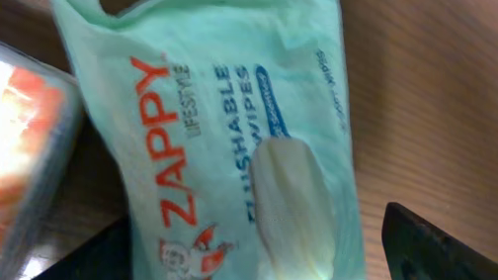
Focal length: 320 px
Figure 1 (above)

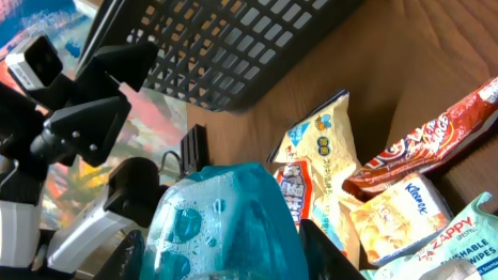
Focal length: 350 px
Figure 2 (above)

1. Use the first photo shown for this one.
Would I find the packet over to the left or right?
Left
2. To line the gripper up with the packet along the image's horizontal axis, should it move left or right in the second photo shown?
Right
